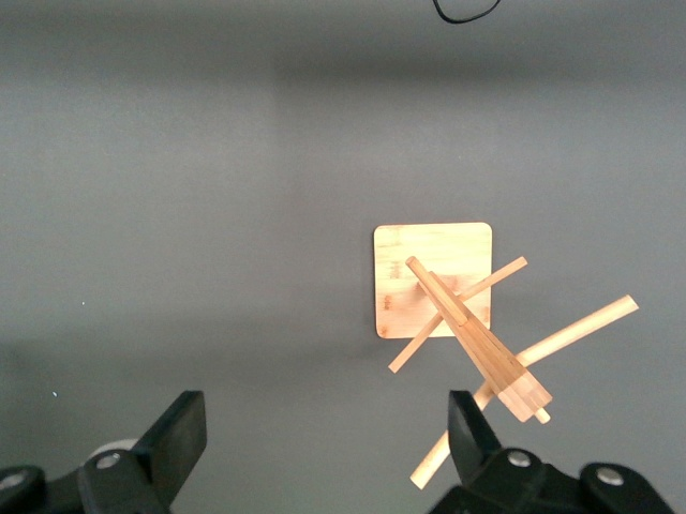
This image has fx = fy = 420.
Looking at this photo, would you say the point at (x=432, y=452) is nearer to the camera than the point at (x=357, y=182)?
Yes
depth of the point at (x=482, y=148)
(Unit: metres) Answer in a sentence.
The estimated depth of the point at (x=482, y=148) from the camera is 0.563 m.
Give the 3D distance separating the point at (x=341, y=116) and the point at (x=184, y=154). (Unit: metres) Answer in a sentence.
The segment joining the point at (x=341, y=116) and the point at (x=184, y=154) has a length of 0.221 m.
How far off is the point at (x=396, y=428) from whoever took this picture? (Unit: metres) Answer in a sentence.
From the lens, the point at (x=396, y=428) is about 0.623 m away.
